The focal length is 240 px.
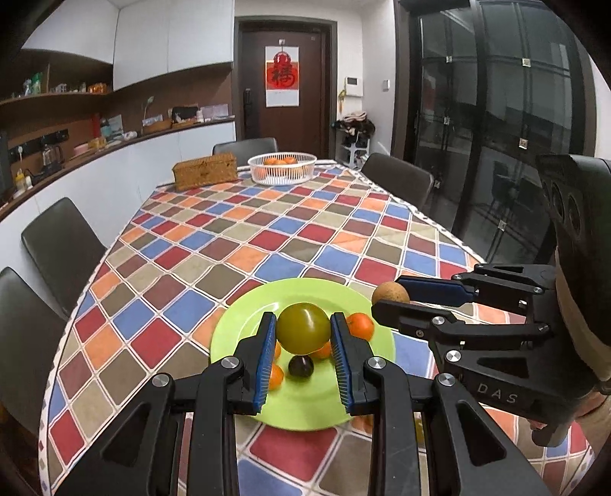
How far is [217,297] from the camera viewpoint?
34.5cm

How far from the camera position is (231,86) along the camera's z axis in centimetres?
155.0

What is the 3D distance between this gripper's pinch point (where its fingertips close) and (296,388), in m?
0.141

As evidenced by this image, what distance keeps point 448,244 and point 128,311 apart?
0.668 m

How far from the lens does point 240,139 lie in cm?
185.4

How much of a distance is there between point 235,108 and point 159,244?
1778 mm

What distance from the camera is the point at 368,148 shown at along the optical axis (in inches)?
78.73

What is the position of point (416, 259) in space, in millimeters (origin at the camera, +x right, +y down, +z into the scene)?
(226, 0, 429)

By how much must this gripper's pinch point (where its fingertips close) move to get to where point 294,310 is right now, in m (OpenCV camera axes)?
(-0.004, -0.009, -0.015)

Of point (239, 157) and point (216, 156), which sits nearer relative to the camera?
point (216, 156)

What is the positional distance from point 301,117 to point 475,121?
1.649m

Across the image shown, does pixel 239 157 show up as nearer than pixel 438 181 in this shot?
Yes

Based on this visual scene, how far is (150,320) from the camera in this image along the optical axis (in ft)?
0.980

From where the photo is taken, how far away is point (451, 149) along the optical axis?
1256 mm

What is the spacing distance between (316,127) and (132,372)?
2.492 metres

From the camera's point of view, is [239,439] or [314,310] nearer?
[314,310]

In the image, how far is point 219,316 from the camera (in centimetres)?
31.4

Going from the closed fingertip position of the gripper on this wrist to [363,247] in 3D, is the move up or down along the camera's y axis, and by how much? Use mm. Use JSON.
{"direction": "up", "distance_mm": 58}

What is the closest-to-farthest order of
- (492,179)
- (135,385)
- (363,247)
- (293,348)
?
(293,348), (135,385), (363,247), (492,179)

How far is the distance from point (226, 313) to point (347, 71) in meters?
2.424

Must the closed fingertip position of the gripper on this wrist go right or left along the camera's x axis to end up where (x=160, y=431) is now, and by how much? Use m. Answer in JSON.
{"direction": "left", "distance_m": 0.039}

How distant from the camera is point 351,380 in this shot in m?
0.072

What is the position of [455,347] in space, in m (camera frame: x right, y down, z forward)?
(0.070, 0.041, 0.086)

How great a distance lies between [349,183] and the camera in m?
0.802

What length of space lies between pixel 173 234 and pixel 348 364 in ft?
1.839

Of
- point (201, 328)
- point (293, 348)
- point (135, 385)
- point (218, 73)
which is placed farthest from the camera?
point (218, 73)

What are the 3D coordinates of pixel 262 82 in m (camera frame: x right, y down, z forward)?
(-0.390, -1.683, 1.746)
